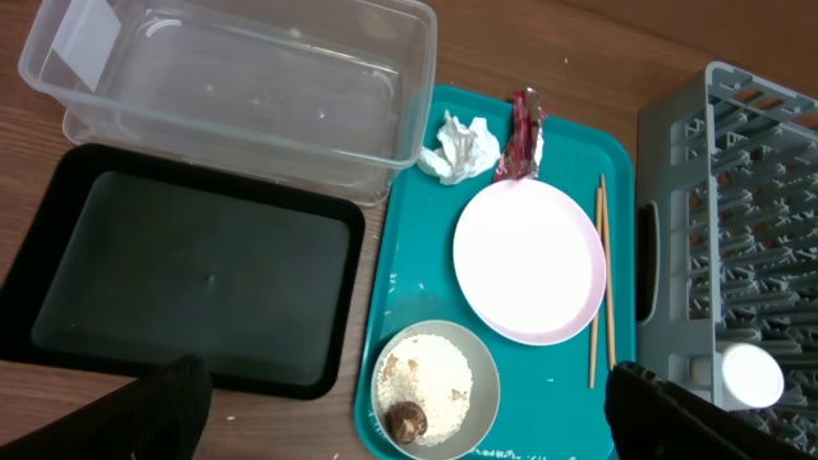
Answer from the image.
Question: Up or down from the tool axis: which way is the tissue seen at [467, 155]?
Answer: down

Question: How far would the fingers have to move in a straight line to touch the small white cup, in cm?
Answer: 44 cm

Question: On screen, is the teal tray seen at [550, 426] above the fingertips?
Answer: no

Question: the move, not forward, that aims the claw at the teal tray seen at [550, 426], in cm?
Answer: right by 15 cm, down by 30 cm

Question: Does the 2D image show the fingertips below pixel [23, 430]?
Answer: no

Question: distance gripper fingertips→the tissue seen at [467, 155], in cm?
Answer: 39 cm

